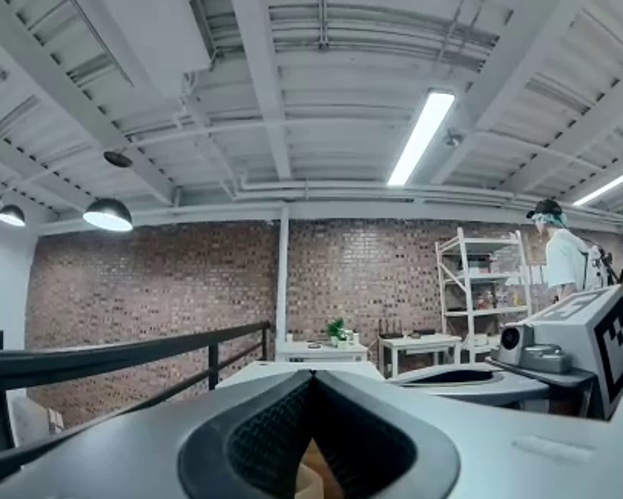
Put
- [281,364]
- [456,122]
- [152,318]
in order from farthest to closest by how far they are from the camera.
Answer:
[152,318] → [456,122] → [281,364]

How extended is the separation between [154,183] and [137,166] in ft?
1.249

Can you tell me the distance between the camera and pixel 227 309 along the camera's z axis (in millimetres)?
2876

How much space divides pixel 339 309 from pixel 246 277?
129.5 centimetres

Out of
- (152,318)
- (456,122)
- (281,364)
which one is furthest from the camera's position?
(152,318)

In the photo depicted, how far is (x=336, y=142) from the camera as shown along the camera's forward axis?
8.354 feet

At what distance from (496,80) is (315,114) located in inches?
64.98

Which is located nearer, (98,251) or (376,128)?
(376,128)

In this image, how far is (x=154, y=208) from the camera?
332.5cm

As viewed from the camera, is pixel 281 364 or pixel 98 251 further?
pixel 98 251

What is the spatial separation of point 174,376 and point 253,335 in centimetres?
129.6

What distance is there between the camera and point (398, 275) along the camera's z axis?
2.963 metres

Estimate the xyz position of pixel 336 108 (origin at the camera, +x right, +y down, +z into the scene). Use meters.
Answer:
(0.249, -1.394, 2.107)

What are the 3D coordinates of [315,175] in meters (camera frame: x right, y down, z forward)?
(0.054, -1.023, 3.153)

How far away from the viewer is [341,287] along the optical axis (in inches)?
116.15

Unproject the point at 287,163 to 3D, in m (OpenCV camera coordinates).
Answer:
(-0.264, -0.964, 2.520)

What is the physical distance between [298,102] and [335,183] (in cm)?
102.6

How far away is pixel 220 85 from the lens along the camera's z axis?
5.788ft

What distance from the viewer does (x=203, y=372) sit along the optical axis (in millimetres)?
1108

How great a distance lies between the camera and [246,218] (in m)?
3.192

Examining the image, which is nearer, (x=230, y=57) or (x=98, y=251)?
(x=230, y=57)

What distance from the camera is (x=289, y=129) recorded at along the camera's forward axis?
2356 mm

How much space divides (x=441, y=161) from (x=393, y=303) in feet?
6.006
